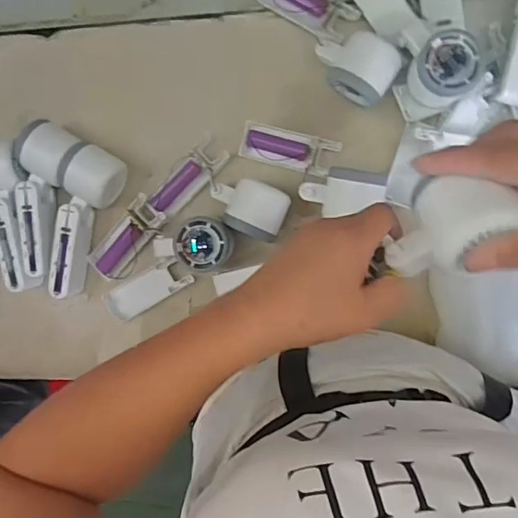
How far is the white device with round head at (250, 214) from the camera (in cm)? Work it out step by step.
Edges: (210, 187), (284, 220)
Real size ≈ 8.6 cm
Apparent size = √((284 - 210)² + (220 - 187)²) = 81 px
Focal length ≈ 510 px
Depth = focal length · real size / apparent size = 510 · 8.6 / 81 = 54.1 cm
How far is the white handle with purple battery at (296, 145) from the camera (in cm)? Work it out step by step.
Edges: (244, 128), (340, 150)
Real size ≈ 10.5 cm
Apparent size = √((340 - 244)² + (150 - 128)²) = 98 px
Depth = focal length · real size / apparent size = 510 · 10.5 / 98 = 54.6 cm
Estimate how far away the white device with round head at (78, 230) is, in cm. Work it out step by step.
Edges: (106, 151), (49, 293)
Real size ≈ 16.9 cm
Apparent size = √((106 - 49)² + (293 - 151)²) = 153 px
Depth = focal length · real size / apparent size = 510 · 16.9 / 153 = 56.3 cm
